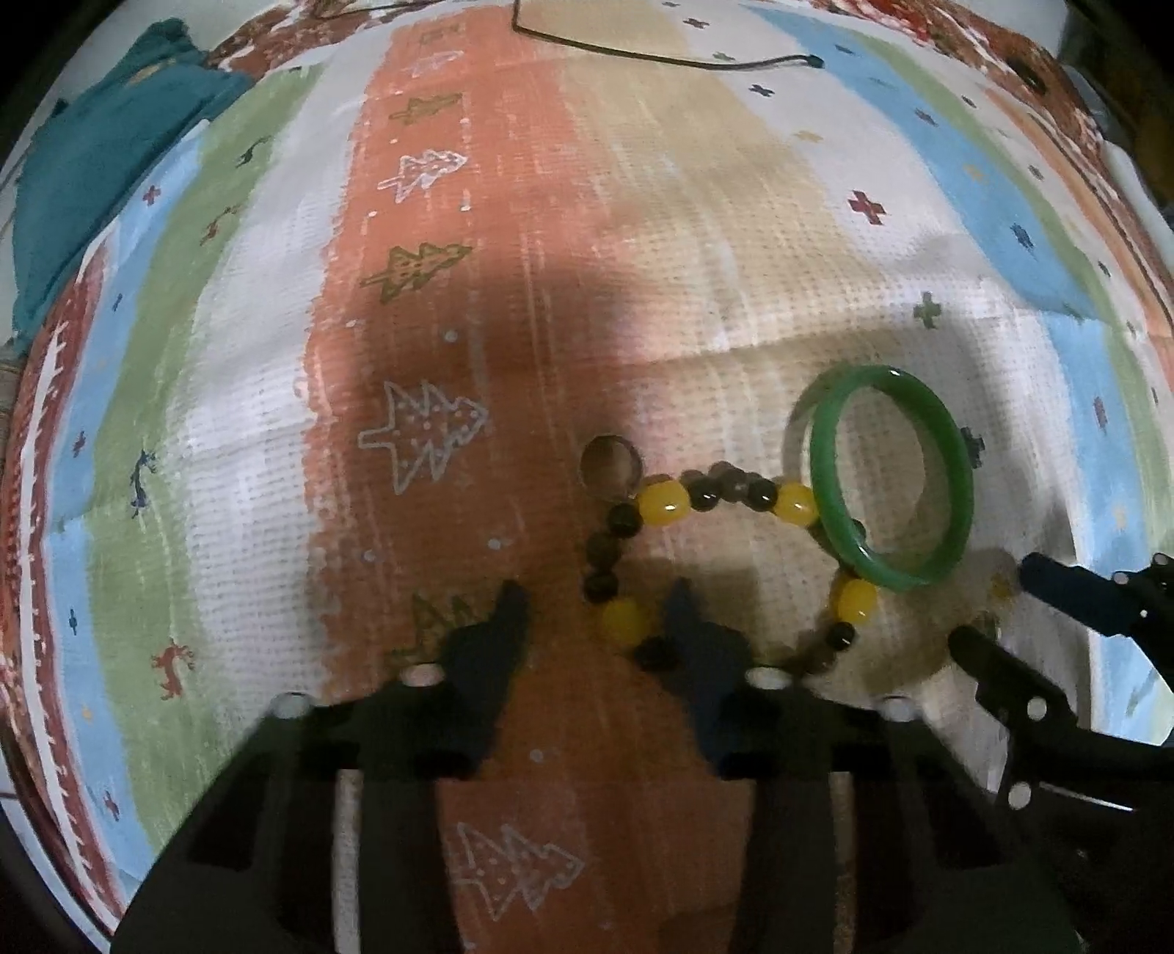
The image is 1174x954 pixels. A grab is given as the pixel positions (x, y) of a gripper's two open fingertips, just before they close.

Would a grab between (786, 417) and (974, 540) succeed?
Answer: Yes

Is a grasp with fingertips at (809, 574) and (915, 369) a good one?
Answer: Yes

